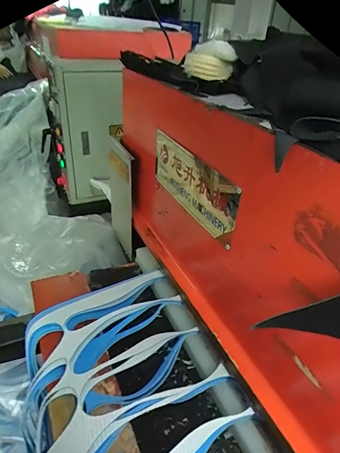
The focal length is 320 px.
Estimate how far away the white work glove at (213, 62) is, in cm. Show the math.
Endpoints: (184, 59), (237, 59)
True size ≈ 9.3 cm
Size in pixels = 237 - 184 = 53 px
Distance from the camera = focal length × true size / size in pixels = 320 × 9.3 / 53 = 56.2 cm
